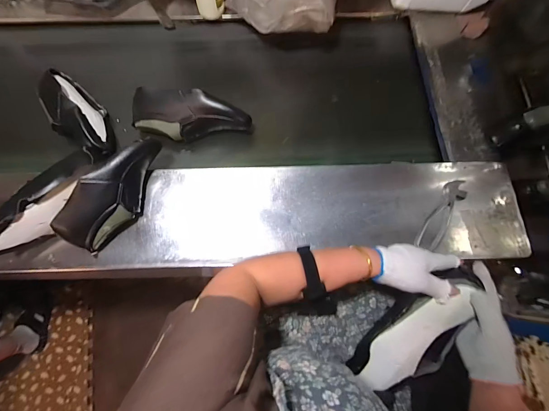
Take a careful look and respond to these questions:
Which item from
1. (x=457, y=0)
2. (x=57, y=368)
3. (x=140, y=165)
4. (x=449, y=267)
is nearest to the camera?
(x=449, y=267)

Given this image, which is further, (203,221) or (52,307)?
(52,307)

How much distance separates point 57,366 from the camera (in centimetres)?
119.6

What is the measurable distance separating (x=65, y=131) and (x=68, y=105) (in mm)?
61

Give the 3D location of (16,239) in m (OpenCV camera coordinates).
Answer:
(-0.518, 0.068, 0.547)

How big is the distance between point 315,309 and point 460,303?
231 millimetres

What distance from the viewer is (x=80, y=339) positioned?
1238 millimetres

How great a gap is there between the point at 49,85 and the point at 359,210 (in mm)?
803

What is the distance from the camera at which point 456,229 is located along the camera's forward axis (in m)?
0.633

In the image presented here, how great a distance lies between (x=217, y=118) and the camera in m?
0.663

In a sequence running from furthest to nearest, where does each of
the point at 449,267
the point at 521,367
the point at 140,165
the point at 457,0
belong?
the point at 521,367
the point at 457,0
the point at 140,165
the point at 449,267

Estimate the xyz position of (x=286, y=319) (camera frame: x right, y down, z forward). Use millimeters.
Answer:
(22, 208, 506)

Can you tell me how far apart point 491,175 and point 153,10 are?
985 mm

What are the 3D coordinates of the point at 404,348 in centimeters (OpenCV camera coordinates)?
(21.0, 23.2, 45.6)

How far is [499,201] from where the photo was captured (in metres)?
0.651

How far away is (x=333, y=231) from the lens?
622 mm

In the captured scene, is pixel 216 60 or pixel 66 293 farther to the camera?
pixel 66 293

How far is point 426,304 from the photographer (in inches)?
17.67

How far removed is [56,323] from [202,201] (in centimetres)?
115.2

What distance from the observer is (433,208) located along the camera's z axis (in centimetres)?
64.0

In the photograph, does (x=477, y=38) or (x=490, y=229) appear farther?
(x=477, y=38)

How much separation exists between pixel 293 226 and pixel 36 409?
1.422m

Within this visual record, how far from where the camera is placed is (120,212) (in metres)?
0.565
